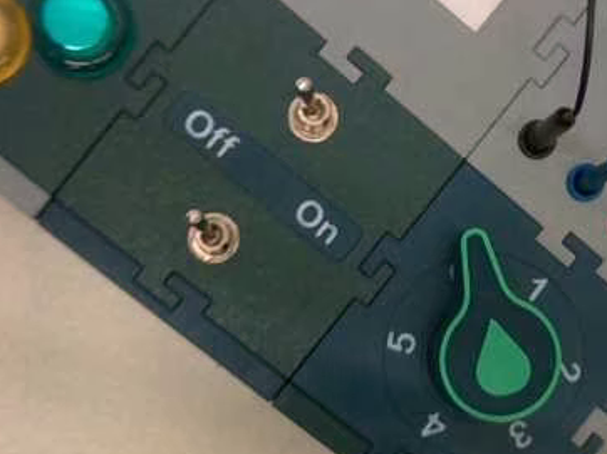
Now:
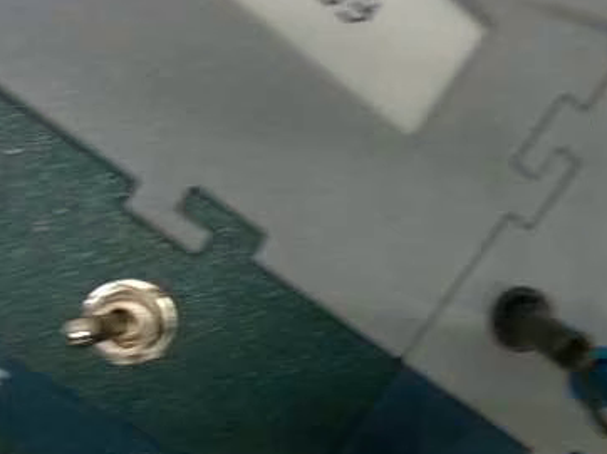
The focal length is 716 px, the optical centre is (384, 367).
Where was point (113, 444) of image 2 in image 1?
[293, 190]
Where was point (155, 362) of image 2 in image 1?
[323, 143]
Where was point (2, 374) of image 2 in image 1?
[237, 140]
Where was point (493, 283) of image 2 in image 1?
[521, 117]
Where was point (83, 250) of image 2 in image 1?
[292, 75]
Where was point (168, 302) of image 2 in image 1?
[335, 109]
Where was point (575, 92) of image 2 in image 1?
[568, 14]
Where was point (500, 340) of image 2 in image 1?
[525, 150]
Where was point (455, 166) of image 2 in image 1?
[499, 49]
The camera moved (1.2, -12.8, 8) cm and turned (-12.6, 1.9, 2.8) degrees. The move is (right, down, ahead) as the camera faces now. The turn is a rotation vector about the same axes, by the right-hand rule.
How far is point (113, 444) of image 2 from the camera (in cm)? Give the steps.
Match in image 1: (293, 190)
Lens distortion: small
With the camera's turn undone = (293, 190) rotated by (12.6, -1.9, -2.8) degrees = (247, 15)
Shift in y = 15 - 444 = -429 px
Pixels from centre = 15 - 367 = -352 px
Depth = (focal length * move down - pixels from centre * move ahead) / shift = (716 * (-12.8) - (-352) * 8) / (-429) = (-9164.8 - (-2816)) / (-429) = -6348.8 / (-429) = 14.8 cm
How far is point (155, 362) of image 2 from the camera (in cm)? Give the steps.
Match in image 1: (323, 143)
Lens distortion: small
With the camera's turn undone = (323, 143) rotated by (12.6, -1.9, -2.8) degrees = (275, -43)
Shift in y = -43 - 362 = -405 px
Pixels from centre = -43 - 367 = -410 px
Depth = (focal length * move down - pixels from centre * move ahead) / shift = (716 * (-12.8) - (-410) * 8) / (-405) = (-9164.8 - (-3280)) / (-405) = -5884.8 / (-405) = 14.5 cm
